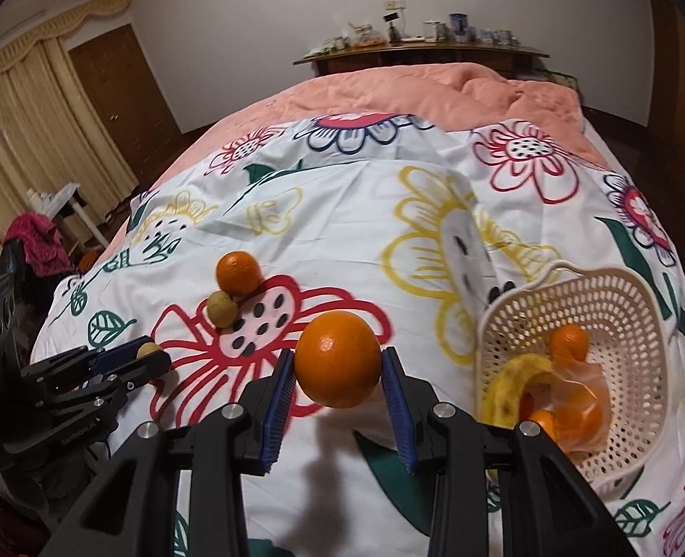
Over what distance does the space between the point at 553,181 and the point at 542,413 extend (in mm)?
283

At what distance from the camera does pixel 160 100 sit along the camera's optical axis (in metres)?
2.728

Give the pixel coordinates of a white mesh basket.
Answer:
[624, 300]

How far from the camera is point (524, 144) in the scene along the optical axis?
34.1cm

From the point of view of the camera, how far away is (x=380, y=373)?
11.6 cm

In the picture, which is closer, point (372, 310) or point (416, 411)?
point (416, 411)

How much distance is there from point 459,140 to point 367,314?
344mm

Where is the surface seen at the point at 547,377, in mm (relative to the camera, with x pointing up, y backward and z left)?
(-81, -188, -171)

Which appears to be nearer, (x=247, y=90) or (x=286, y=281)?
(x=286, y=281)

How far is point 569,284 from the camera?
188 mm

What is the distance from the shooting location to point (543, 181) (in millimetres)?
298

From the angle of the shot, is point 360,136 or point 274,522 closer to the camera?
point 274,522

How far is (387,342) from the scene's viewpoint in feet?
0.537

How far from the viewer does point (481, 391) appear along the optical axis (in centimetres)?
19.1

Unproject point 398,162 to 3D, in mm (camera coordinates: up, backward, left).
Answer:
(123, -290, -59)

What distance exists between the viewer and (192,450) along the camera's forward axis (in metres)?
0.062

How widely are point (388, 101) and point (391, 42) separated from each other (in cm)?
191.5

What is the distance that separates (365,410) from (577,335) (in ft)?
0.662

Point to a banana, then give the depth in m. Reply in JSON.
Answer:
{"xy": [513, 380], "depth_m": 0.185}
